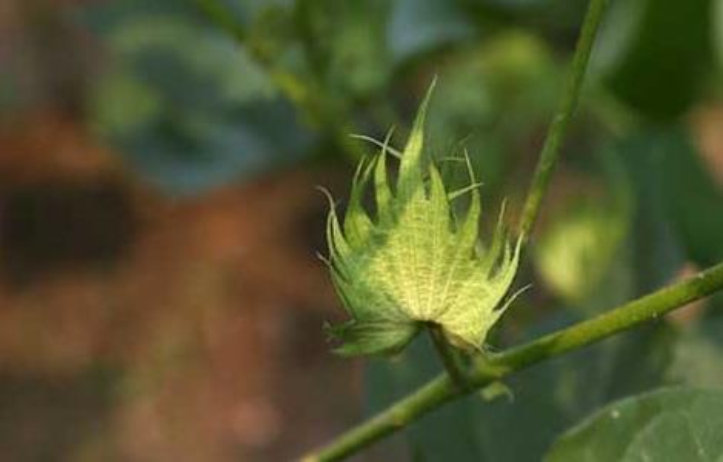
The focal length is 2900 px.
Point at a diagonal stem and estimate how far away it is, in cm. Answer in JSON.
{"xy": [449, 358], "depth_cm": 46.2}
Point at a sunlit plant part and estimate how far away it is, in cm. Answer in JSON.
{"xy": [414, 257], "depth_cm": 44.1}
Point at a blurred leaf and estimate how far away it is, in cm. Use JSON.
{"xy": [189, 105], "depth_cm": 75.9}
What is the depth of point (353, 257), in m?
0.443
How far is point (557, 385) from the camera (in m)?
0.525
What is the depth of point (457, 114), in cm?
72.9
